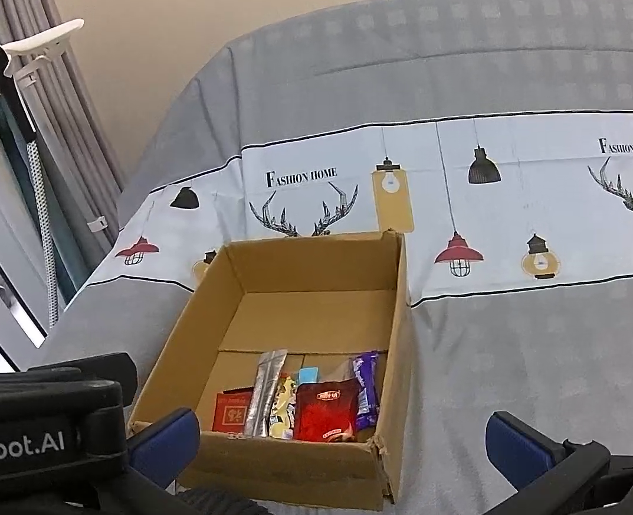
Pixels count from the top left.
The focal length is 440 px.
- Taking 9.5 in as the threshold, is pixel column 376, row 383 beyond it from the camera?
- yep
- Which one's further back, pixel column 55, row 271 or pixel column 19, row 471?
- pixel column 55, row 271
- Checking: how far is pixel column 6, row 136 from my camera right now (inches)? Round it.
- roughly 33 in
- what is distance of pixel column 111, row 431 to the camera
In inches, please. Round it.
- roughly 3 in
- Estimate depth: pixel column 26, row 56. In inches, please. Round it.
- roughly 27 in
